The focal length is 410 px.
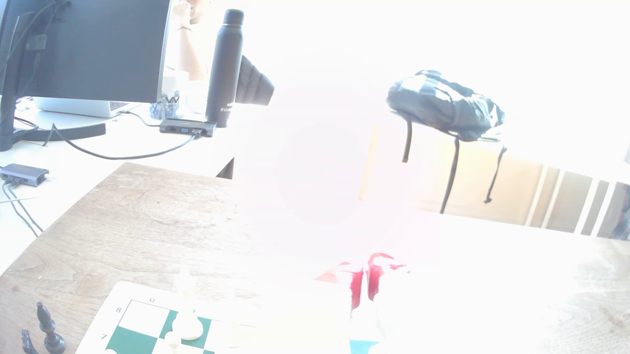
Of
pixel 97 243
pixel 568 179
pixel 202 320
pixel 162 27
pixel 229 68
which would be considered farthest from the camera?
pixel 568 179

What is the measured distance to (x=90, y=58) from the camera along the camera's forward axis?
58.1cm

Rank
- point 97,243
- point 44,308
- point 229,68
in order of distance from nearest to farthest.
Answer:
point 44,308, point 97,243, point 229,68

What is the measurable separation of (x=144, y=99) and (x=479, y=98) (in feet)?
3.460

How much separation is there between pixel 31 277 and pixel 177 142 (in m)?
0.493

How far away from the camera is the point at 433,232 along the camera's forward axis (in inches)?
21.42

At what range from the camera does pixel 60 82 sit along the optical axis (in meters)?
0.586

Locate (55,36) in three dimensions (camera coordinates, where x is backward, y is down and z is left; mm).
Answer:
(-547, -293, 542)

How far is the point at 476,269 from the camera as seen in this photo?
46.0 cm

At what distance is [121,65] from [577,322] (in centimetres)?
79.6

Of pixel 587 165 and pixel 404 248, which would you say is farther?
pixel 587 165

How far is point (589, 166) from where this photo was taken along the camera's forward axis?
4.440ft

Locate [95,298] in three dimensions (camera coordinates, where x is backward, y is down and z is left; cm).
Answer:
(-27.7, 9.8, 20.2)

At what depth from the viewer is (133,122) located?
805mm

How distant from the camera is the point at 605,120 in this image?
4.825ft

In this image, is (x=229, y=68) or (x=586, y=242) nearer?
(x=586, y=242)

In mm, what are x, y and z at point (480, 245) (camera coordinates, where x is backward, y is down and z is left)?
(-529, 85, -209)

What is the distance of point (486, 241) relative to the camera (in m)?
0.543

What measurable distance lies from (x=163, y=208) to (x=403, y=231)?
1.020 ft

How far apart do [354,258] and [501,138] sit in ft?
3.593

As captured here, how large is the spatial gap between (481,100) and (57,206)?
1.256 meters

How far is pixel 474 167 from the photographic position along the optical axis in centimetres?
211.4

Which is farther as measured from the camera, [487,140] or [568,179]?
[568,179]
